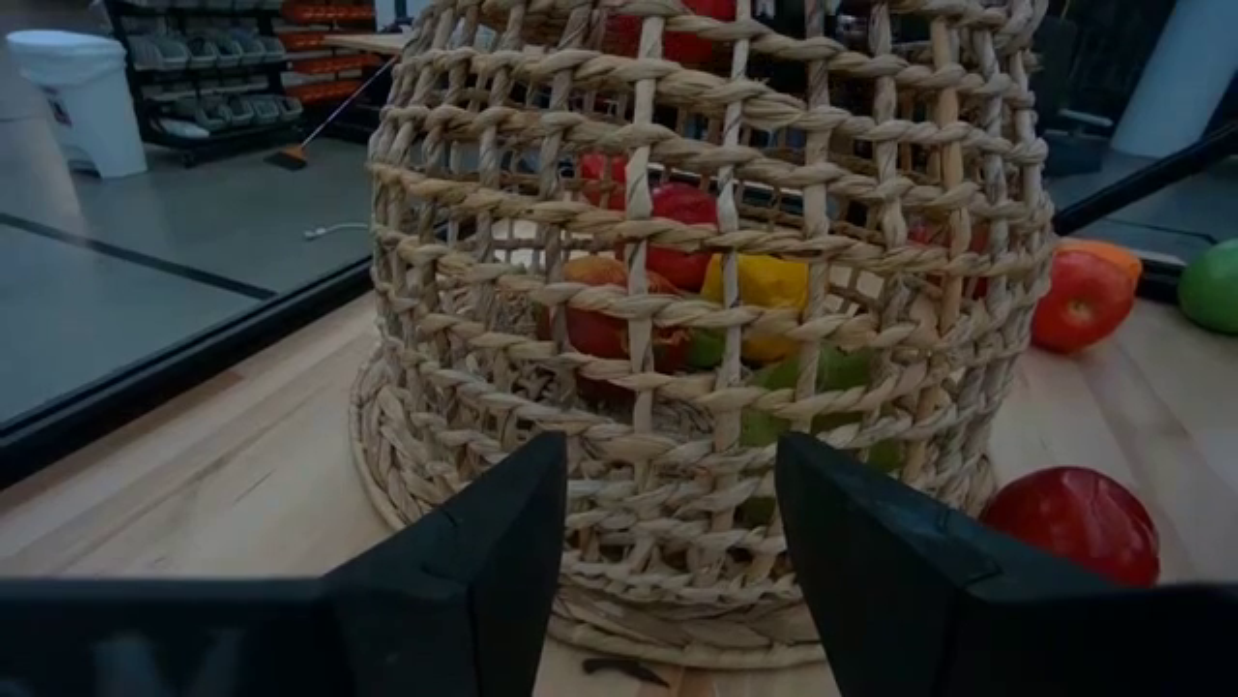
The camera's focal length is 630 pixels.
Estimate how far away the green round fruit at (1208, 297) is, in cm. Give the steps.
Real span ~ 7.2 cm
Edges: (1208, 250), (1208, 328)
Apparent span = 328 - 250 = 78 px
Distance from the camera = focal length * real span / apparent span = 630 * 7.2 / 78 = 58.2 cm
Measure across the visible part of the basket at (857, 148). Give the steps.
Real span ~ 25.5 cm
Edges: (382, 333), (1028, 333)
Apparent span = 1028 - 382 = 646 px
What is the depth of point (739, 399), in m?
0.19
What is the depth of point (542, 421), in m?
0.21
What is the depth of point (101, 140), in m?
3.18
